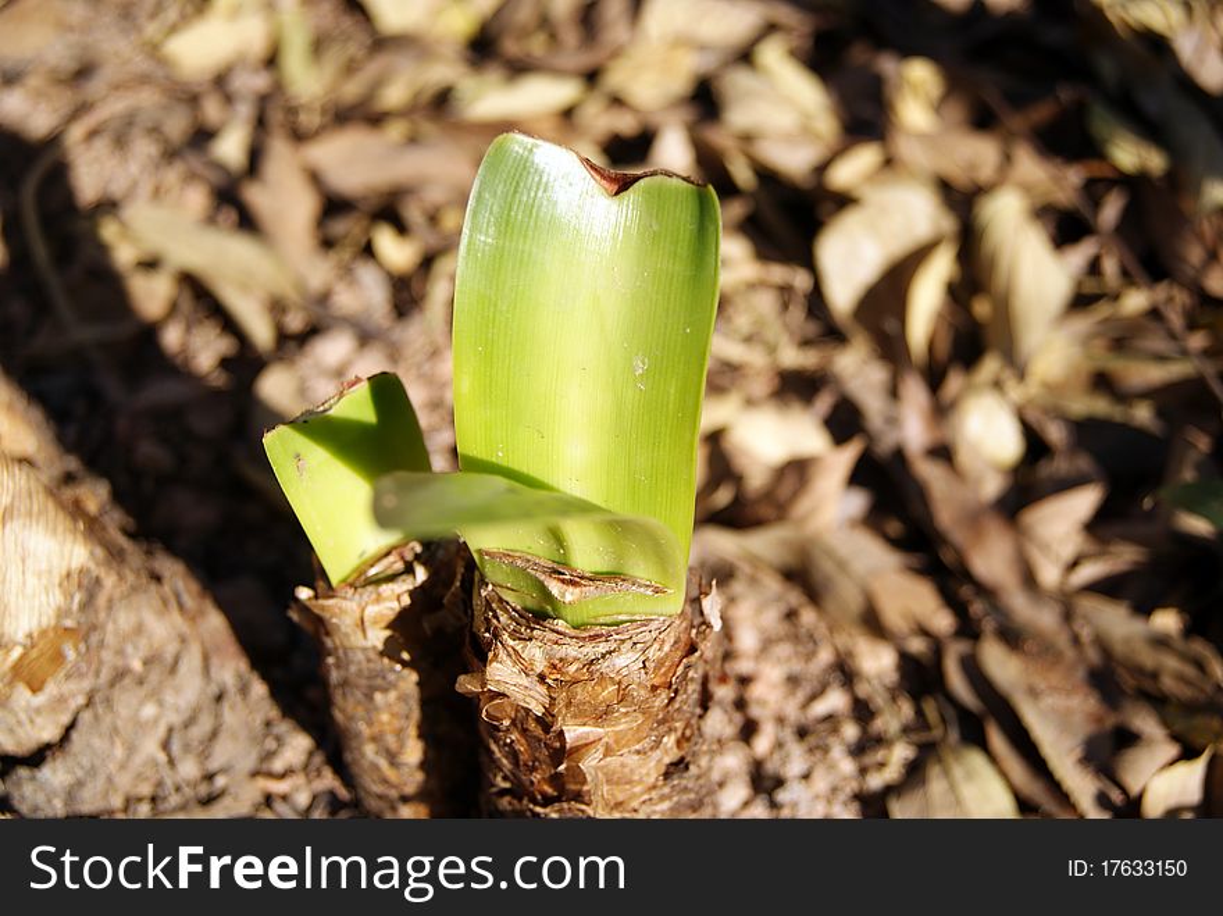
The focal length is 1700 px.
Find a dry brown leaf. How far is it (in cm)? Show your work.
Pixel: (1056, 717)
Opposite edges: (991, 634), (1115, 806)
Size in pixels = √((1115 − 991)² + (806 − 634)²) = 212 px
True size ≈ 5.9 cm
Depth = focal length × true size ÷ size in pixels = 1700 × 5.9 ÷ 212 = 47.3 cm
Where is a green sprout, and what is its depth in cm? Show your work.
Pixel: (553, 392)
Opposite edges: (482, 571), (637, 175)
Size in pixels = √((637 − 482)² + (571 − 175)²) = 425 px
True size ≈ 8.3 cm
Depth = focal length × true size ÷ size in pixels = 1700 × 8.3 ÷ 425 = 33.2 cm
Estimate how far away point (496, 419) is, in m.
0.337
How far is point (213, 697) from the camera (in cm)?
43.1
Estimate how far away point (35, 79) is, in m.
0.604
